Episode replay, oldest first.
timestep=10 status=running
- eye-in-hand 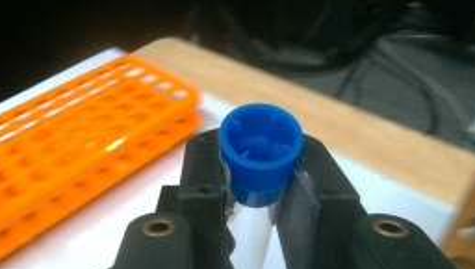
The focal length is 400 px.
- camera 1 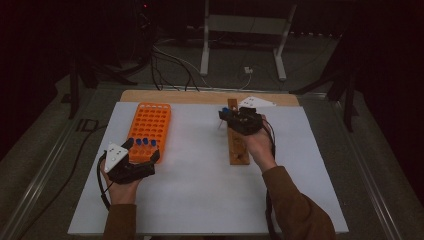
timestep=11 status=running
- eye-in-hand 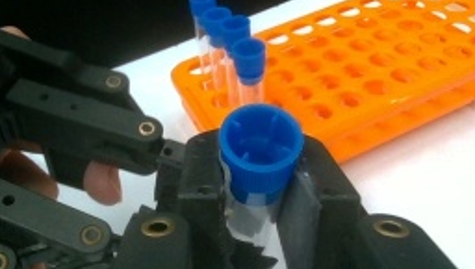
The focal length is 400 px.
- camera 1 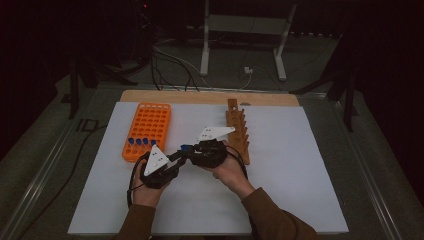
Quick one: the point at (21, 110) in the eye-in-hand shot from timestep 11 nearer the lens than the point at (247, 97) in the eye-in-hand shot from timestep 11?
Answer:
Yep
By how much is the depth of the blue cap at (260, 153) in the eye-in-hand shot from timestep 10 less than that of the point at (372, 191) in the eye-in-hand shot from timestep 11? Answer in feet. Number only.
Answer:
0.6
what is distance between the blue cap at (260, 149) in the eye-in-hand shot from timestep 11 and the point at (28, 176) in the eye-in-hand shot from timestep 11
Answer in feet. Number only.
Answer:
0.4
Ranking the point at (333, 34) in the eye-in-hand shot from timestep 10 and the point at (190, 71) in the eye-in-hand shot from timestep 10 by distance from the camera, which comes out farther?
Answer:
point at (333, 34) in the eye-in-hand shot from timestep 10
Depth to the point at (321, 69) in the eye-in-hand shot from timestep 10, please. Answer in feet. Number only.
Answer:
5.3
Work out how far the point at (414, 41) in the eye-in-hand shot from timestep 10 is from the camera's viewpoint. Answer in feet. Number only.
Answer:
5.9
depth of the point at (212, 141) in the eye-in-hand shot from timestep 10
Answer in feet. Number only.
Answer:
0.3
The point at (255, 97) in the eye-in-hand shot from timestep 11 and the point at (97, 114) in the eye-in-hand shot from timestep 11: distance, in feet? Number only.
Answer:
0.3
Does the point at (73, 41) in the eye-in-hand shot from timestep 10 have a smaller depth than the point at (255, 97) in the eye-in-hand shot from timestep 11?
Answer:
Nope
